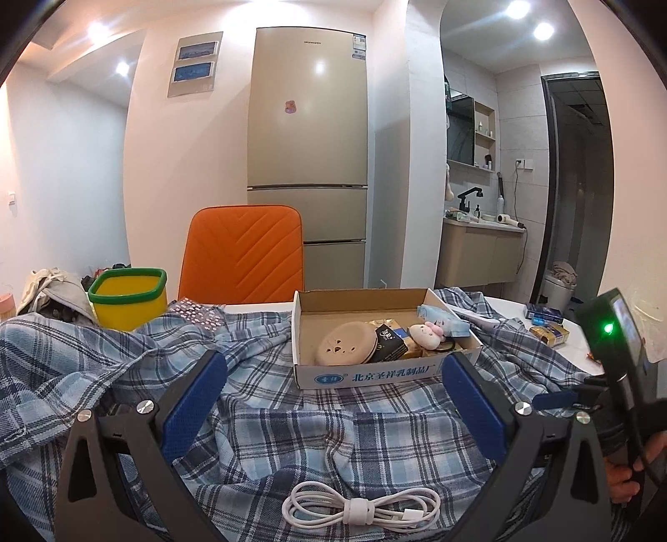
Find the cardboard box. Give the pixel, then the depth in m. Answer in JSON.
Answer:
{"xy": [367, 371], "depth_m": 0.270}

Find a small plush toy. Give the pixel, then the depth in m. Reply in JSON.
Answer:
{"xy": [426, 333], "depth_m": 0.305}

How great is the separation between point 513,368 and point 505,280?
167.3 cm

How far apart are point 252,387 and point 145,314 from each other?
0.646 ft

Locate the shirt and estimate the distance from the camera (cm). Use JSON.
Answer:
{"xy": [291, 425], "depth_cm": 20.5}

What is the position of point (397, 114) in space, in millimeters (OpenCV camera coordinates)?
(366, -926, 1197)

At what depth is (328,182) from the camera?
1036 mm

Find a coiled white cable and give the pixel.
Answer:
[360, 509]

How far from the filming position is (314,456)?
184 millimetres

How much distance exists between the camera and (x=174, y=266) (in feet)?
4.814

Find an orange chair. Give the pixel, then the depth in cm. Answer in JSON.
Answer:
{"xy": [243, 254], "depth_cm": 64.6}

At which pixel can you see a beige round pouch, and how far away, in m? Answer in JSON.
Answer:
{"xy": [344, 343], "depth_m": 0.308}

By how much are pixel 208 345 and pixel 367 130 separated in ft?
3.483

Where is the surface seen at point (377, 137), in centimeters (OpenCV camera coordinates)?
(29.6, -91.3, 146.5)

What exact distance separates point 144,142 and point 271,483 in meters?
1.830

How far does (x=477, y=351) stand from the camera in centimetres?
28.8

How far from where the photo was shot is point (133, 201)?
1242mm

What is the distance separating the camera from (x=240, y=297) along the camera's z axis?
0.661m

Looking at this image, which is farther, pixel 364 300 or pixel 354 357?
pixel 364 300

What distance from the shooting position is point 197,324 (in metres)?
0.351

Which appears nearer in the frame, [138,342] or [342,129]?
[138,342]

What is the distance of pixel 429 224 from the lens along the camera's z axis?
4.241 feet
